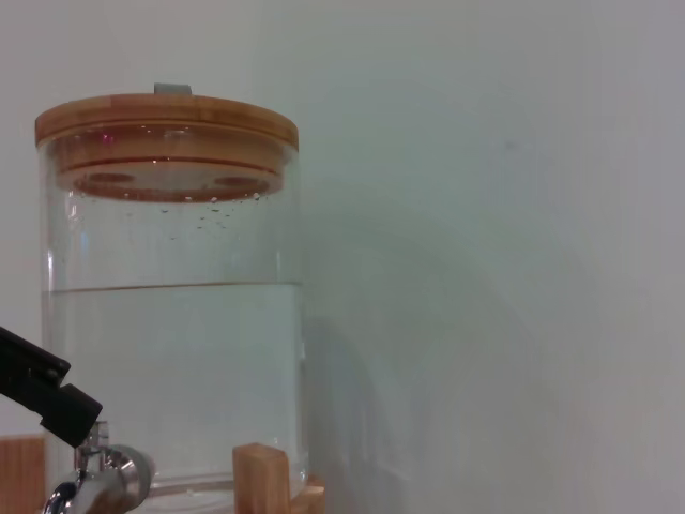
[request] Estimate the distance that separates the spot at (x=413, y=336) and the chrome faucet located at (x=102, y=480).
[reply] Around 22.5 cm, point to point.
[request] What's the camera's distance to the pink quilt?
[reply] I can't see the pink quilt here.
[request] Which sits closer to the camera, the spot at (x=59, y=119) or the spot at (x=333, y=421), in this frame?
[reply] The spot at (x=59, y=119), by the look of it.
[request] Depth estimate for the wooden lid located at (x=167, y=123), please.
[reply] It's about 33.2 cm away.
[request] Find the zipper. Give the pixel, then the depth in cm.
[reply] No zipper in view, so I can't say.
